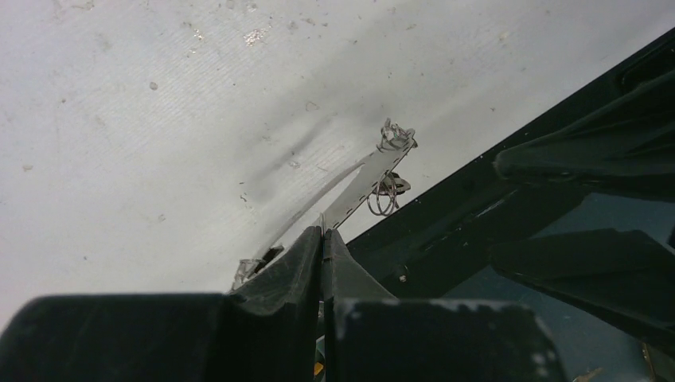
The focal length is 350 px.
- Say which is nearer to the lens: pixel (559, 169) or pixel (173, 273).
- pixel (559, 169)
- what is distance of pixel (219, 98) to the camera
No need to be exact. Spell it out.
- twelve inches
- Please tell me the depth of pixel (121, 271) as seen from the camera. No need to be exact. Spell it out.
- fourteen inches
